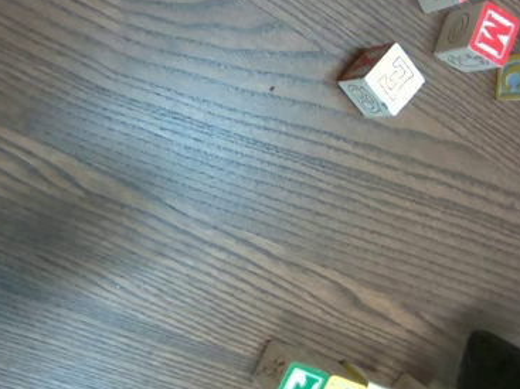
> A box must be placed so both the green block at pixel (303,381) and the pale block at pixel (383,79) are to its left in the image. Which one should it sit just beside, the pale block at pixel (383,79) or the green block at pixel (303,381)?
the pale block
> Does nudging the green block at pixel (303,381) on its right side, as the camera sees it, move it closer or farther, relative to the pale block at pixel (383,79)?
farther
